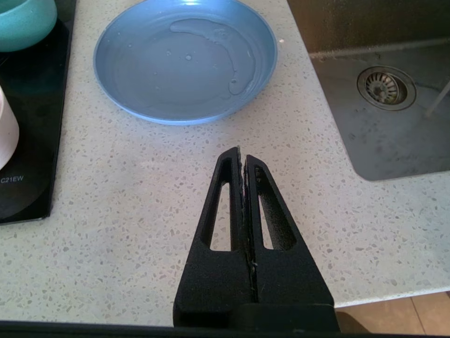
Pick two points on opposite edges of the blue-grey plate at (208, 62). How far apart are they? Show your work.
True size ≈ 20.3 cm
Edge pixels: (93, 62), (276, 62)
Size in pixels = 276 - 93 = 183 px
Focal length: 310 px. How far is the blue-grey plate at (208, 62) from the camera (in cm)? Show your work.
Depth = focal length * true size / size in pixels = 310 * 20.3 / 183 = 34.4 cm
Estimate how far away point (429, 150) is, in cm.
55.8
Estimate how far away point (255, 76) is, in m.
0.345
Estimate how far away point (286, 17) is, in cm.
41.2
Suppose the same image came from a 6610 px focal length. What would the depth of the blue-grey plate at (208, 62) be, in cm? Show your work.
Depth = focal length * true size / size in pixels = 6610 * 20.3 / 183 = 733.2 cm
